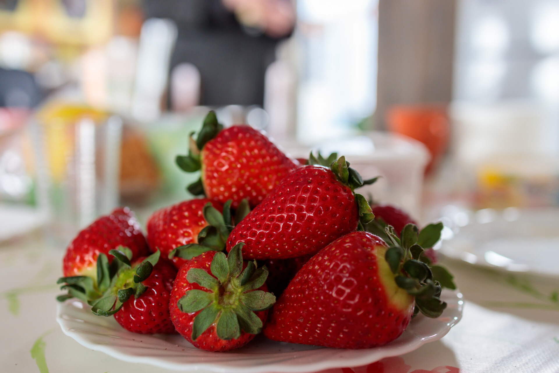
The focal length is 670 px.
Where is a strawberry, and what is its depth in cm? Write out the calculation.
Position in the image: (357, 293)
Edges: (265, 326), (427, 268)
Size in pixels = √((427 − 265)² + (326 − 268)²) = 172 px
Physical size ≈ 6.7 cm
Depth = focal length × physical size ÷ size in pixels = 670 × 6.7 ÷ 172 = 26.1 cm
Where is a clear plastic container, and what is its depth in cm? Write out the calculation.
Position in the image: (382, 164)
Edges: (280, 142), (422, 181)
Size in pixels = √((422 − 280)² + (181 − 142)²) = 147 px
Physical size ≈ 10.2 cm
Depth = focal length × physical size ÷ size in pixels = 670 × 10.2 ÷ 147 = 46.5 cm
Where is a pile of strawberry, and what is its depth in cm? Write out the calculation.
Position in the image: (267, 254)
Edges: (66, 251), (449, 274)
Size in pixels = √((449 − 66)² + (274 − 251)²) = 384 px
Physical size ≈ 15.8 cm
Depth = focal length × physical size ÷ size in pixels = 670 × 15.8 ÷ 384 = 27.6 cm
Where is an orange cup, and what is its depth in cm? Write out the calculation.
Position in the image: (422, 127)
Edges: (394, 105), (447, 146)
Size in pixels = √((447 − 394)² + (146 − 105)²) = 67 px
Physical size ≈ 7.7 cm
Depth = focal length × physical size ÷ size in pixels = 670 × 7.7 ÷ 67 = 77.0 cm
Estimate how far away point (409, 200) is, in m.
0.473
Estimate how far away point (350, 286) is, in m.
0.253
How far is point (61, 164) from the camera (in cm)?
47.4
